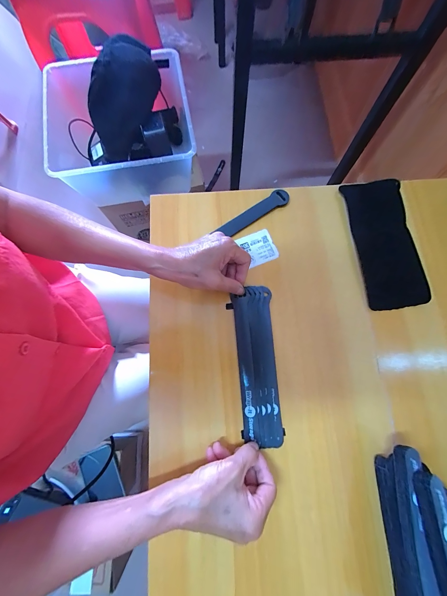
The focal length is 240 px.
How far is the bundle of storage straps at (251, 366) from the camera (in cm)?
31.5
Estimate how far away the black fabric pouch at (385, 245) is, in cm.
35.1
